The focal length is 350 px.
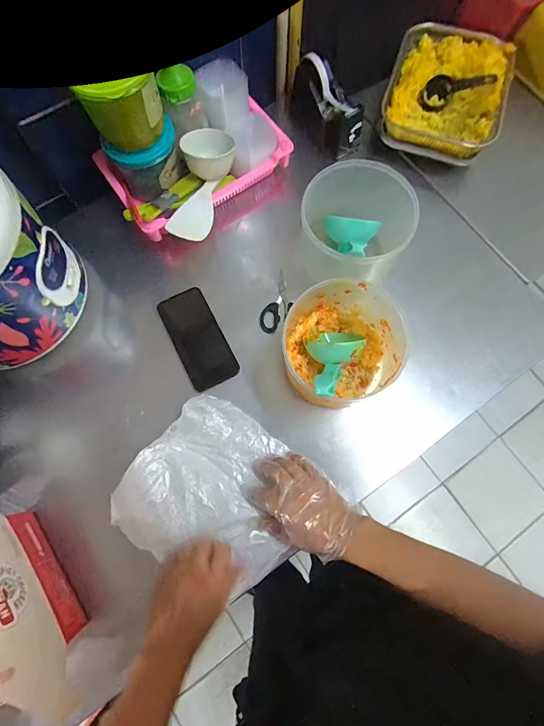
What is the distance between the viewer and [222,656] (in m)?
1.13

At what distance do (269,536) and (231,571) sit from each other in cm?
7.3

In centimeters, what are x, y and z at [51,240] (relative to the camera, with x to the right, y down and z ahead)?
(-30.4, -16.9, 48.6)

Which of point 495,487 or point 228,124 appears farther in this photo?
point 495,487

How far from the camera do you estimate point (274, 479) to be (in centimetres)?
48.8

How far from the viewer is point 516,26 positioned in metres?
0.67

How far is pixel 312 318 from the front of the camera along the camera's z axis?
55.0 centimetres

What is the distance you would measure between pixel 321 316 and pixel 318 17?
0.52m

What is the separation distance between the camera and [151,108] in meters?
0.49

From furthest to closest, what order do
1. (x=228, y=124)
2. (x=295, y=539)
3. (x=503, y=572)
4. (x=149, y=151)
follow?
(x=503, y=572) > (x=228, y=124) > (x=149, y=151) > (x=295, y=539)

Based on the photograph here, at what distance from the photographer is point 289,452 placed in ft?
1.76

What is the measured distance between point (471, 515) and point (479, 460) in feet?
0.66

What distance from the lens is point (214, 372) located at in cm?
56.9

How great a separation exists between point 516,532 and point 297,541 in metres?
1.22

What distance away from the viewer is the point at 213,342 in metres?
0.58

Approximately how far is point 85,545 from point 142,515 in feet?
0.49

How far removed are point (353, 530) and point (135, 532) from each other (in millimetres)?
290

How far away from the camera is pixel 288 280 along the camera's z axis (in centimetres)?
59.9

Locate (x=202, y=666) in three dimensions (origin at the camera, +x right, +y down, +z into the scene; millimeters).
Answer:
(-217, 948, 1099)

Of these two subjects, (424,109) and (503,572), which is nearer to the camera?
(424,109)

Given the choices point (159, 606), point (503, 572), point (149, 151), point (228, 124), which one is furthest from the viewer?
point (503, 572)

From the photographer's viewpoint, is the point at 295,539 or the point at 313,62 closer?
the point at 295,539

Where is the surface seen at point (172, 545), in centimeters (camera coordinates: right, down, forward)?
(-13.9, 25.4, 49.0)
